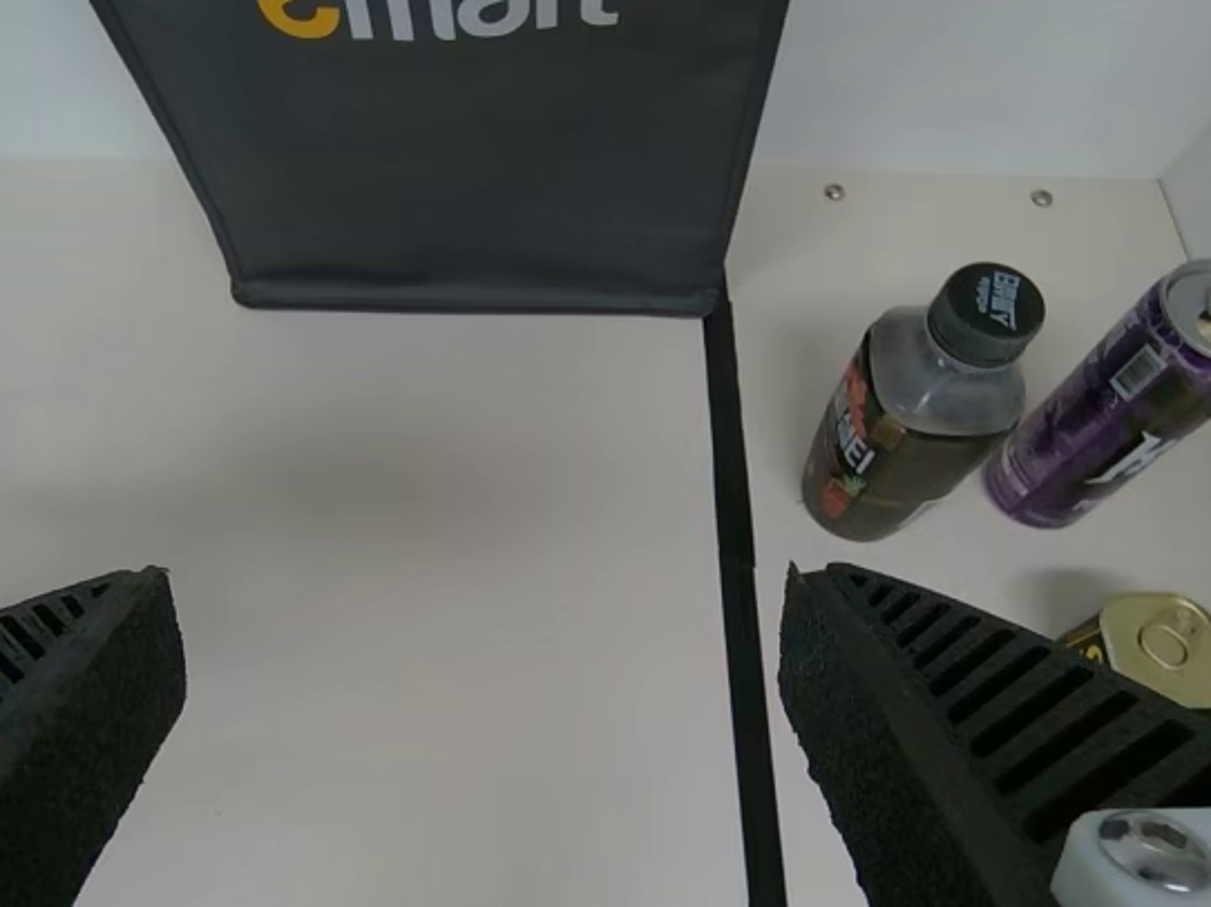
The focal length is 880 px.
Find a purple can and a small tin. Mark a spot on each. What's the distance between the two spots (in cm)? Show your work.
Purple can: pixel (1124, 414), depth ≈ 39.6 cm
Small tin: pixel (1171, 648), depth ≈ 41.1 cm
Gap across the image ≈ 11.4 cm
Depth gap = 41.1 − 39.6 = 1.5 cm
Total distance = √(gap across the image² + depth gap²) = √(11.4² + 1.5²) = 11.5 cm
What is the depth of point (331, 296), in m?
0.534
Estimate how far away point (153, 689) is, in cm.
10.4
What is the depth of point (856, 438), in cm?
40.5
